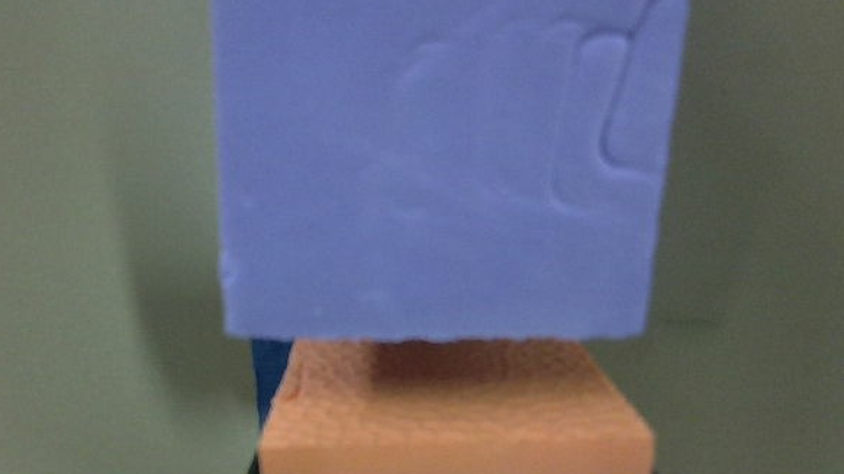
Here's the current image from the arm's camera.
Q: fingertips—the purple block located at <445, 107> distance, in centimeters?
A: ~9.7 cm
